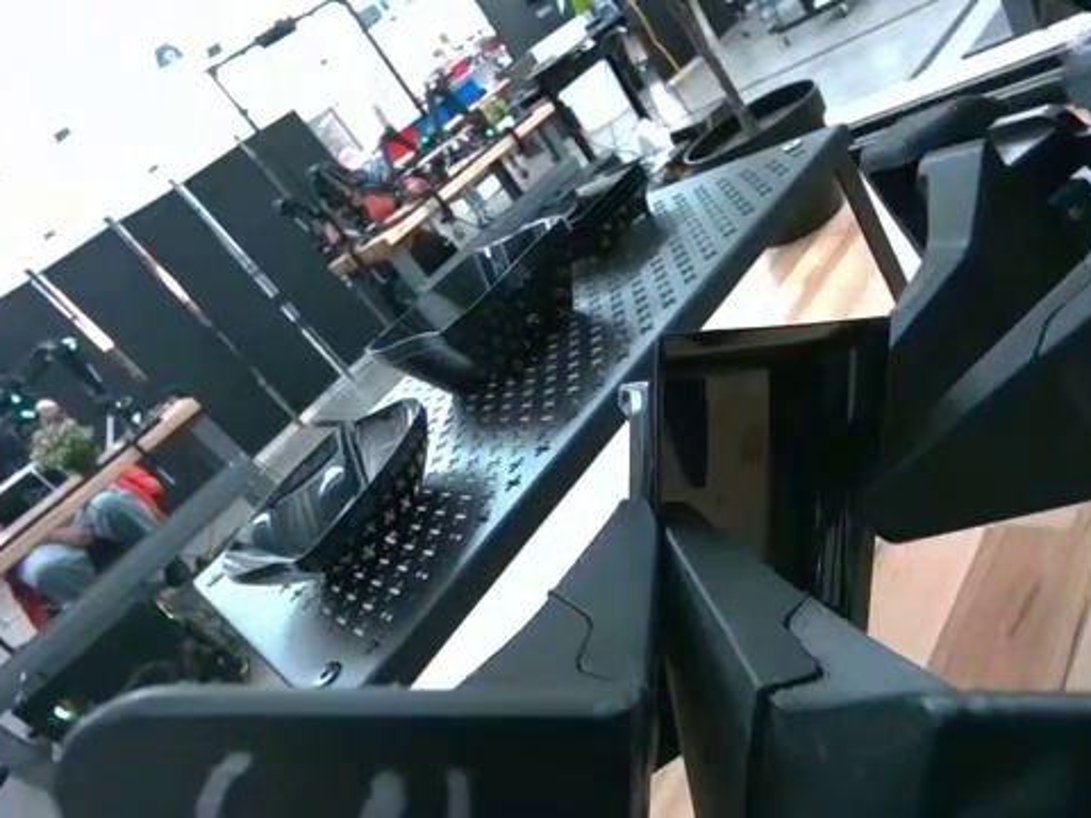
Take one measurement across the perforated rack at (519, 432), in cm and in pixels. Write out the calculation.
Real span: about 31.8 cm
Edge pixels: (268, 663), (827, 130)
Apparent span = sqrt((827 - 268)^2 + (663 - 130)^2) = 772 px
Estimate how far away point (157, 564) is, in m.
2.648
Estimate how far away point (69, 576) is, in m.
2.984
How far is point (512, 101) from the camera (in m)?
3.746
